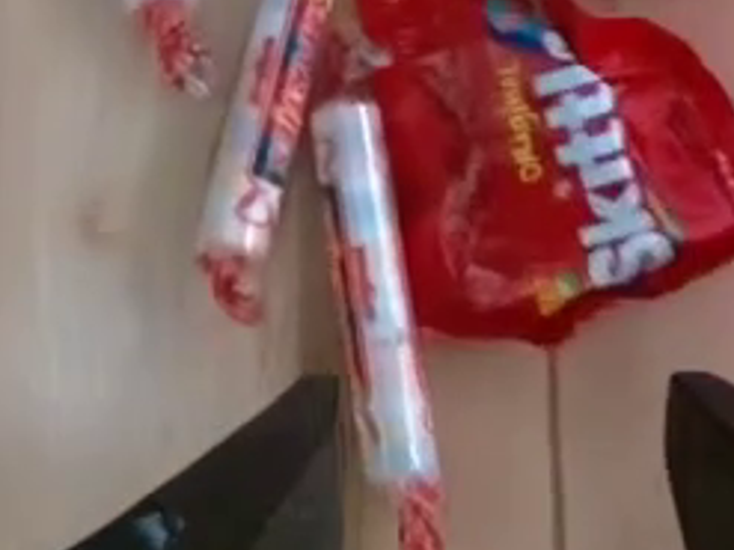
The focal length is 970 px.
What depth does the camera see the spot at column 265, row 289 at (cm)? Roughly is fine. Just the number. 17
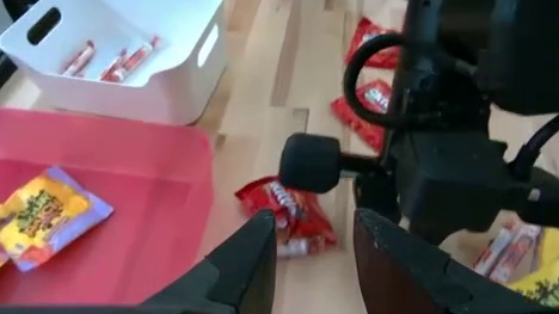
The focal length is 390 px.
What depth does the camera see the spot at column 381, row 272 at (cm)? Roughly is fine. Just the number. 8
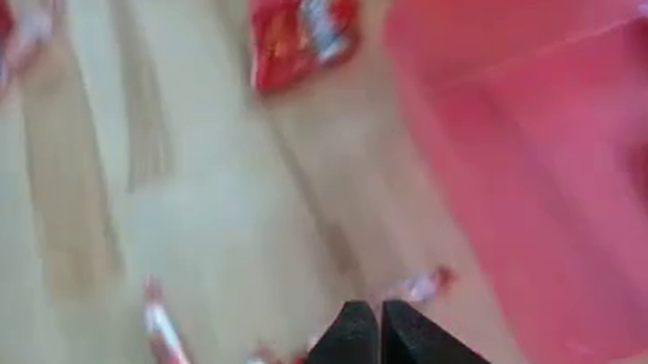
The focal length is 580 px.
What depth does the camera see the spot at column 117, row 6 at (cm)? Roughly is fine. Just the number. 41
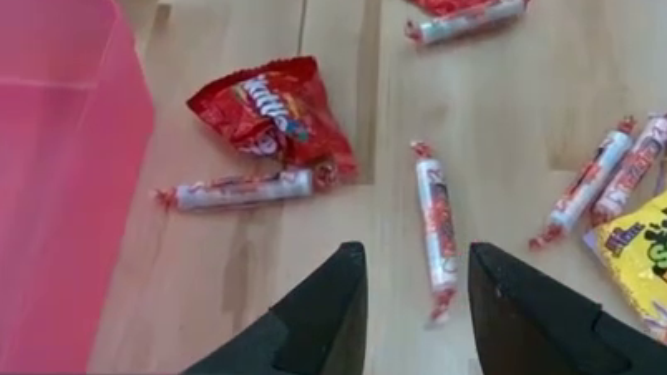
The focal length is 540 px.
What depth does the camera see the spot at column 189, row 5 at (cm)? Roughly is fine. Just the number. 32
